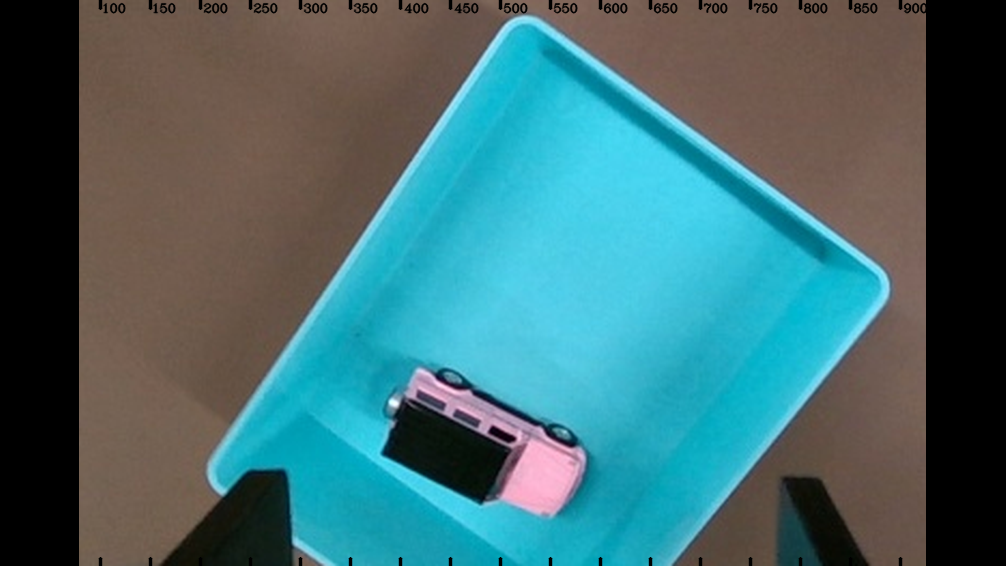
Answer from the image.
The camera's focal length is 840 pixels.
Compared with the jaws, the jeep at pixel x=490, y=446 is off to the left.
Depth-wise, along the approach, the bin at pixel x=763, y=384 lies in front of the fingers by 313 millimeters.
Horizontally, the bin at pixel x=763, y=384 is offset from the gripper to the right.
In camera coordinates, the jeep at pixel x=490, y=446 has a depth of 505 millimeters.
